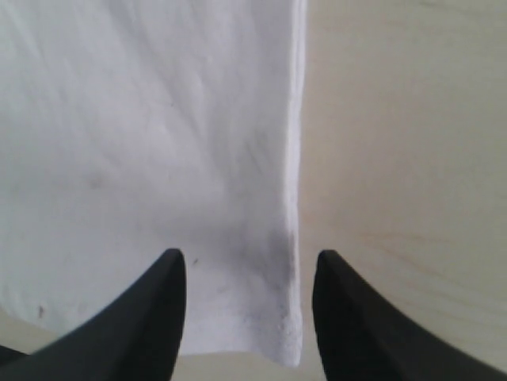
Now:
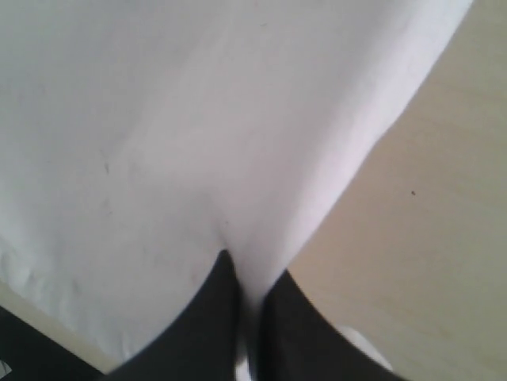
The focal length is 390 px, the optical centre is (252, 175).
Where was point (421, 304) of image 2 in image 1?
[262, 190]
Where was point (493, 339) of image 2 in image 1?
[356, 213]
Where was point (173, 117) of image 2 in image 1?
out of view
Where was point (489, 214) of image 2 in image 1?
[312, 43]
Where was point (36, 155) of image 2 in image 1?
out of view
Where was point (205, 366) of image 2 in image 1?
on the gripper
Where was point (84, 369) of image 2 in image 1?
out of view
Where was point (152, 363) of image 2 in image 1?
on the gripper
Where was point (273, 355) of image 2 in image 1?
on the gripper
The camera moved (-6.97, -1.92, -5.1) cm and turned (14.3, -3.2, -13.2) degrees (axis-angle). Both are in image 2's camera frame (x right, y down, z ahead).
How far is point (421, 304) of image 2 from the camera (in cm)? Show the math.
In image 1: (262, 190)
Lens distortion: small
Corrected for the turn = (262, 190) rotated by (-14.3, 3.2, 13.2) degrees = (269, 294)
Parallax in x = 269 − 421 = -152 px
Pixels from centre = 269 − 252 = 17 px
Depth = (focal length × move right − pixels from centre × move ahead) / parallax = (390 × (-6.97) − 17 × (-5.1)) / (-152) = (-2718.3 − (-86.7)) / (-152) = -2631.6 / (-152) = 17.3 cm
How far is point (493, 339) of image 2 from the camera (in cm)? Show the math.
In image 1: (356, 213)
Lens distortion: small
Corrected for the turn = (356, 213) rotated by (-14.3, 3.2, 13.2) degrees = (363, 345)
Parallax in x = 363 − 493 = -130 px
Pixels from centre = 363 − 252 = 111 px
Depth = (focal length × move right − pixels from centre × move ahead) / parallax = (390 × (-6.97) − 111 × (-5.1)) / (-130) = (-2718.3 − (-566.1)) / (-130) = -2152.2 / (-130) = 16.6 cm
